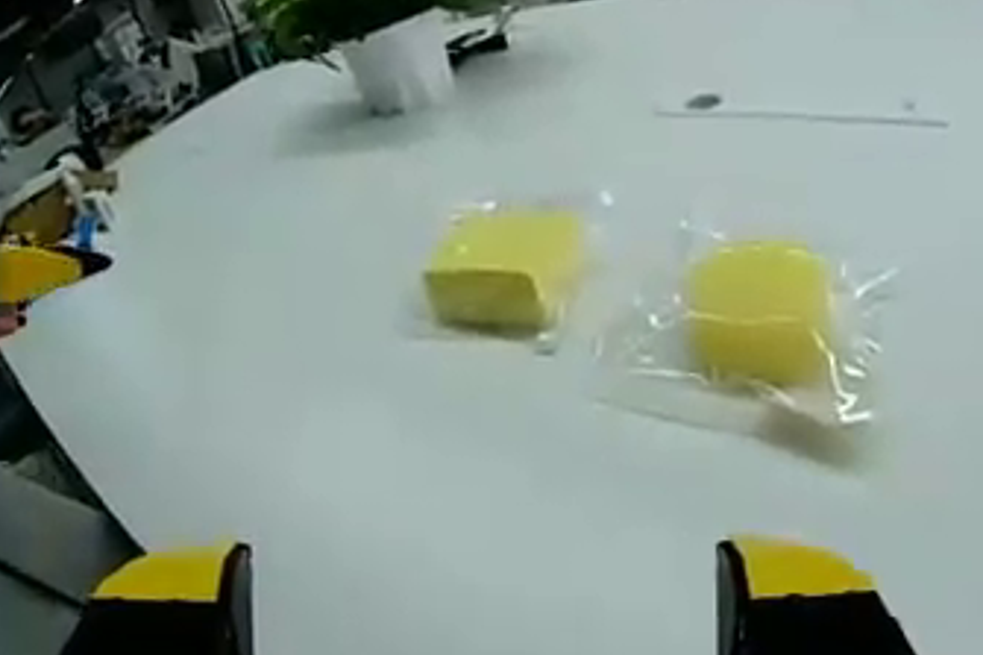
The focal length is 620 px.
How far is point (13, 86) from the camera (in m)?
4.509
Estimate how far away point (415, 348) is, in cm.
41.0
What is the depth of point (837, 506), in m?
0.220
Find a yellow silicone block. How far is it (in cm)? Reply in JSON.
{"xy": [509, 265], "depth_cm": 37.9}
